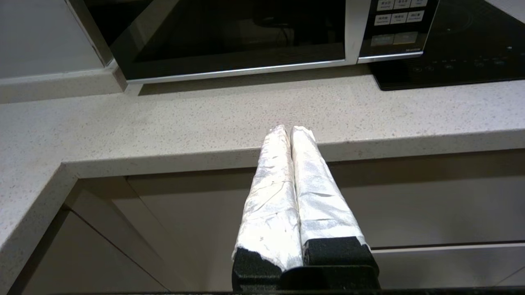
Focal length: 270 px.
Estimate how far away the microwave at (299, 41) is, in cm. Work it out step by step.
Real size ~ 49.0 cm
Edge pixels: (106, 41), (425, 41)
Size in the image = 425 - 106 = 319 px
Distance = focal length * real size / size in the image = 270 * 49.0 / 319 = 41.5 cm
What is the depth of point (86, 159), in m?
0.40
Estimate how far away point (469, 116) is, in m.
0.36
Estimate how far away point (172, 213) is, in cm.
51.8
